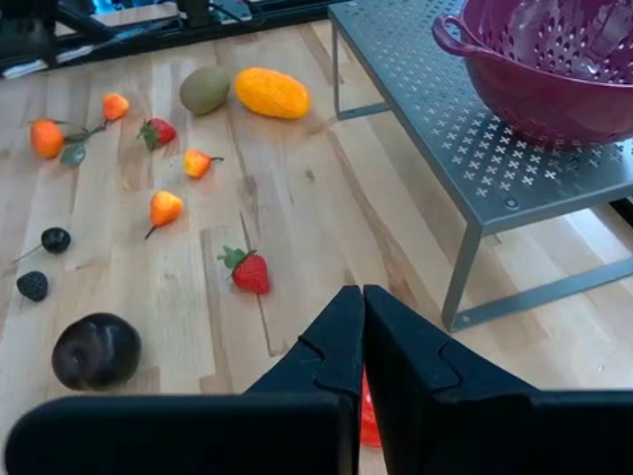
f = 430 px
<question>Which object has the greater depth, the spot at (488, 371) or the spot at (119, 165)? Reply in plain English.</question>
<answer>Ranking the spot at (488, 371) and the spot at (119, 165) by depth, the farther comes out as the spot at (119, 165).</answer>
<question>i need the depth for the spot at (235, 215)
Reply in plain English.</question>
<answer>Seen from the camera, the spot at (235, 215) lies at a depth of 448 mm.</answer>
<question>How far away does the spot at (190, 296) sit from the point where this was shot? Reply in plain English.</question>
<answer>The estimated depth of the spot at (190, 296) from the camera is 390 mm.</answer>
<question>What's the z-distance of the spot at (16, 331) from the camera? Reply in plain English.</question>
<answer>The picture puts the spot at (16, 331) at a depth of 378 mm.</answer>
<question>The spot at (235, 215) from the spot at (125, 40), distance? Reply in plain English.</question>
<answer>The spot at (235, 215) and the spot at (125, 40) are 427 mm apart.</answer>
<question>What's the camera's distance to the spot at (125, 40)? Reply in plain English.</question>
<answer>Looking through the camera, the spot at (125, 40) is about 677 mm away.</answer>
